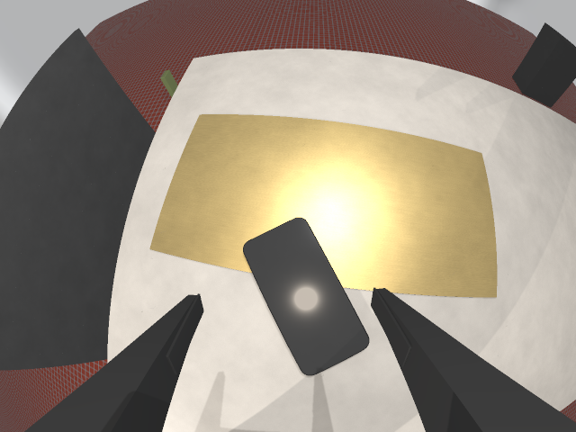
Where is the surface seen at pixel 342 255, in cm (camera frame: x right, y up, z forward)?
(5.9, -4.2, 25.5)

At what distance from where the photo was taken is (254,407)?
8.08 inches

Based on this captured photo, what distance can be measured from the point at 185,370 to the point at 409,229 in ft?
1.005

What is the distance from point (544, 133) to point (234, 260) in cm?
66.9

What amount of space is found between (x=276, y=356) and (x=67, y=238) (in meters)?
0.502

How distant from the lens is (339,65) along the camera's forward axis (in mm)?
365

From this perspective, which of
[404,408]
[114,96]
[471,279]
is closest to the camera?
[404,408]

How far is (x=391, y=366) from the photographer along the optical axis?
21.0 centimetres

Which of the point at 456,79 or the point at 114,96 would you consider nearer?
the point at 456,79

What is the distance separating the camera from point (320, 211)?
0.900 ft

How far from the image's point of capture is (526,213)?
0.249 m

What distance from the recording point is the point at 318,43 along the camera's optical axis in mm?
1513

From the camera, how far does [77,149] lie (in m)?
0.385

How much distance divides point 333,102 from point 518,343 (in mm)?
448

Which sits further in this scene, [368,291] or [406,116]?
[406,116]

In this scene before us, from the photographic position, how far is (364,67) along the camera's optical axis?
360 mm

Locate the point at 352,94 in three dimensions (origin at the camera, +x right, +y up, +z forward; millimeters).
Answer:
(100, 190, 337)

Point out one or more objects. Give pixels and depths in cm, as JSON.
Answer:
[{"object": "phone", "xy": [305, 297], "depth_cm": 23.5}]
